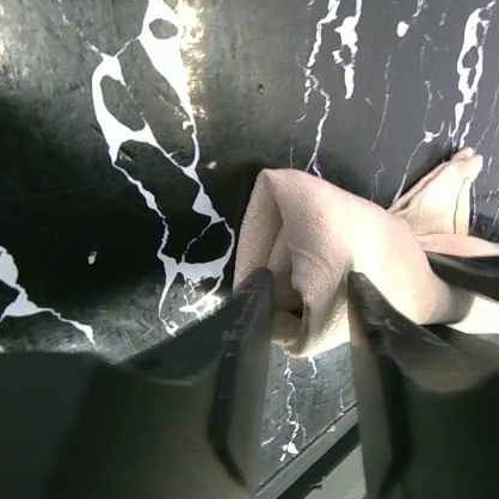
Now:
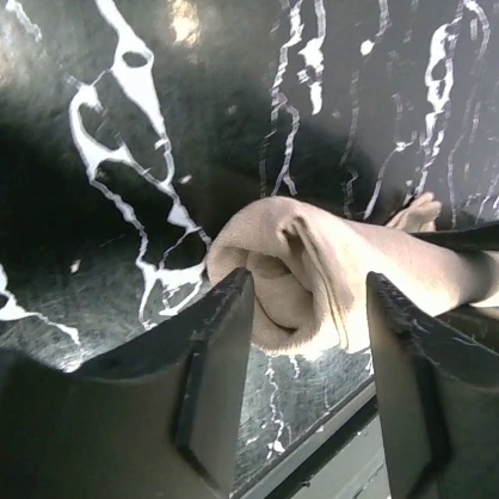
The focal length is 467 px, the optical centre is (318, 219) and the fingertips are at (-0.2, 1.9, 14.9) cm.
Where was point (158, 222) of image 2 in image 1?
[181, 211]
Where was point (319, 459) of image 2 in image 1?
[330, 460]
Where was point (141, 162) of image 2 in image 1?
[165, 145]
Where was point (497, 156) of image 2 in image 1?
out of view
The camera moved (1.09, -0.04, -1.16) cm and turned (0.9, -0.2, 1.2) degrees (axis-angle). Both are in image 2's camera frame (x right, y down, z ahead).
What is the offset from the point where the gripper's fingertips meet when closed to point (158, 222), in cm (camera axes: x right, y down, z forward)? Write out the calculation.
Same point in image 1: (181, 211)
Lens distortion: small
With the camera's turn undone = (181, 211) rotated by (-0.9, 0.2, -1.2) degrees = (183, 221)
Disparity in x = 183 - 158 = 25 px
Pixels from centre = 183 - 318 = -135 px
Depth = (focal length × move right - pixels from centre × move ahead) / disparity = (467 × 1.09 - (-135) × (-1.16)) / 25 = (509.03 - 156.6) / 25 = 352.43 / 25 = 14.1 cm
Right of the camera = (x - centre x) × depth / focal length = (158 - 318) × 14.1 / 467 = -4.8 cm
Down from the camera = (y - centre y) × depth / focal length = (222 - 219) × 14.1 / 467 = 0.1 cm
Offset = (right, down, depth) - fingertips = (-4.8, 0.1, 14.1) - (-0.2, 1.9, 14.9) = (-4.6, -1.8, -0.8) cm
If I closed now, would that point be between the fingertips? maybe
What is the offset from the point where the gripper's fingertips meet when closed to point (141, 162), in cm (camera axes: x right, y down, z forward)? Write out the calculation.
Same point in image 1: (165, 145)
Lens distortion: small
With the camera's turn undone = (165, 145) rotated by (-0.9, 0.2, -1.2) degrees = (166, 156)
Disparity in x = 166 - 141 = 25 px
Pixels from centre = 166 - 318 = -152 px
Depth = (focal length × move right - pixels from centre × move ahead) / disparity = (467 × 1.09 - (-152) × (-1.16)) / 25 = (509.03 - 176.32) / 25 = 332.71 / 25 = 13.3 cm
Right of the camera = (x - centre x) × depth / focal length = (141 - 318) × 13.3 / 467 = -5.0 cm
Down from the camera = (y - centre y) × depth / focal length = (162 - 219) × 13.3 / 467 = -1.6 cm
Offset = (right, down, depth) - fingertips = (-5.0, -1.6, 13.3) - (-0.2, 1.9, 14.9) = (-4.8, -3.5, -1.6) cm
If I closed now, would that point be between the fingertips? no
